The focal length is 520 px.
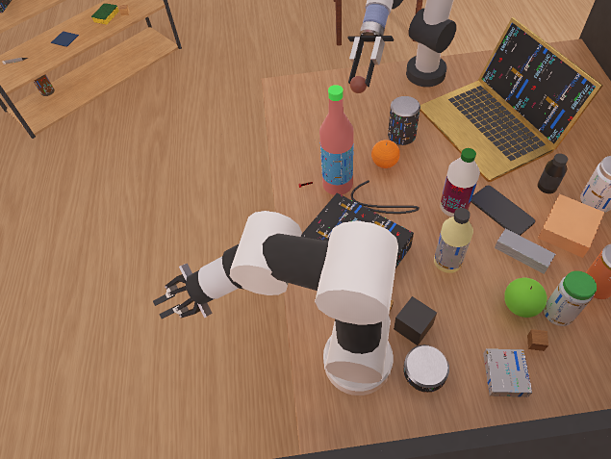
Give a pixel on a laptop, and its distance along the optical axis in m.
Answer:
(515, 104), 1.385 m

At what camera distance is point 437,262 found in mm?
1145

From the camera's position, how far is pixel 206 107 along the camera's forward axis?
2411 mm

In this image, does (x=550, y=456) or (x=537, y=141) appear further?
(x=537, y=141)

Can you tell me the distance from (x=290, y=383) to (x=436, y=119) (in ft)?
3.010

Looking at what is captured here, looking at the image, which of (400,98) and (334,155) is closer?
(334,155)

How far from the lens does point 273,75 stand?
2.507 metres

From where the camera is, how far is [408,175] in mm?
1311

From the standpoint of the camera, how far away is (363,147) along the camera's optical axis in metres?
1.373

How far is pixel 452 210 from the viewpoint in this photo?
1211mm

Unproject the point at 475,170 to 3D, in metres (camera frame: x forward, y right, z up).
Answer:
(1.119, 0.367, 0.127)

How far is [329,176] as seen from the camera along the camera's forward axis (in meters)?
1.239

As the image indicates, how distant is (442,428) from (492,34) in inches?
86.90

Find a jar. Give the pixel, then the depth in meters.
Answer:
(570, 298), 0.975 meters

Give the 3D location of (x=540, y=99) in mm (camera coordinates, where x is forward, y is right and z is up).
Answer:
(1318, 599, 332)

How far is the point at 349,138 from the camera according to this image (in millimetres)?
1142

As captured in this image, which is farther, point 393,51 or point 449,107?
point 393,51

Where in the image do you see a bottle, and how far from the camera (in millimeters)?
(453, 242), 1049 millimeters

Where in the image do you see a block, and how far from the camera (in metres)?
(415, 320), 1.028 metres

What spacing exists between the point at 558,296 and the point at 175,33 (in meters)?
2.241

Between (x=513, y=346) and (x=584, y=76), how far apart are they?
66.0 centimetres
